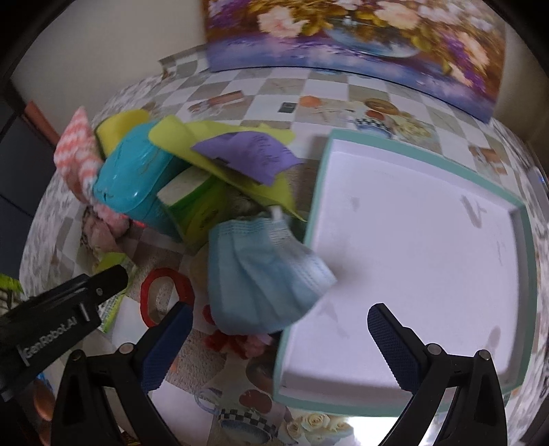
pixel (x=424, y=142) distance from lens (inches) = 7.8
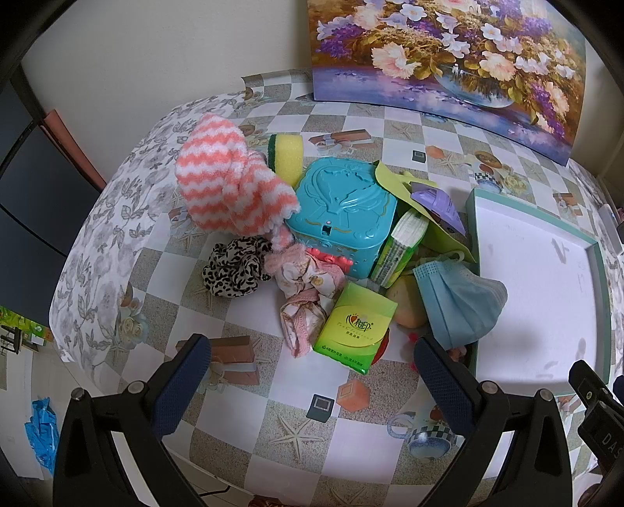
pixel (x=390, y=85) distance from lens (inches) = 12.8
